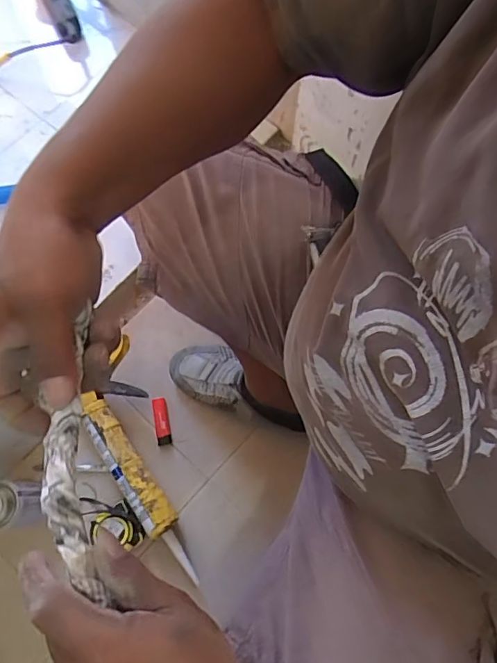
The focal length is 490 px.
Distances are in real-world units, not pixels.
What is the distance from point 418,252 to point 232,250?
281 millimetres

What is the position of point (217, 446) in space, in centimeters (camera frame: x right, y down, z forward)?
(-5.2, 19.5, 83.6)

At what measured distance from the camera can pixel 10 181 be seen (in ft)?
3.030

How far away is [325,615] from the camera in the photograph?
39.2 centimetres

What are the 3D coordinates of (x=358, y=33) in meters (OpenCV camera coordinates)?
(0.068, -0.185, 0.307)

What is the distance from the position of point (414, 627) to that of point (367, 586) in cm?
4.6

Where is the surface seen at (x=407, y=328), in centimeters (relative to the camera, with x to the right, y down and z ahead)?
(9.8, -0.2, 30.3)

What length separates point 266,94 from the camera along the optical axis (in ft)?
1.222

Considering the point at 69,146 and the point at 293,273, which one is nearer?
the point at 69,146

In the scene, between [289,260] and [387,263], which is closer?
[387,263]

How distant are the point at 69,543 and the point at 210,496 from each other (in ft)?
1.748

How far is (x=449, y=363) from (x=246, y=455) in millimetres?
561

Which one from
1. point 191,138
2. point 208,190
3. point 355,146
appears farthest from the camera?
point 355,146

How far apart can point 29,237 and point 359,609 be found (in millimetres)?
359

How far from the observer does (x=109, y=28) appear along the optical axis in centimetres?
104.7

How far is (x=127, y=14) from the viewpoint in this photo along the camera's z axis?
107.4cm

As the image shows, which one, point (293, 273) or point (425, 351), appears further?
point (293, 273)

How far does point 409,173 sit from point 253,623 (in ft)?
1.268

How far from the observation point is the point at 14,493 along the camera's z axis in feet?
2.169

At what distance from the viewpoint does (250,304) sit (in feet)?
1.841

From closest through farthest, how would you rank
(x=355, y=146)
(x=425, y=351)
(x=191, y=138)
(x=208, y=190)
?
(x=425, y=351), (x=191, y=138), (x=208, y=190), (x=355, y=146)

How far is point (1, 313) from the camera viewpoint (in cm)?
28.1

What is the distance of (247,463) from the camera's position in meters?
0.811
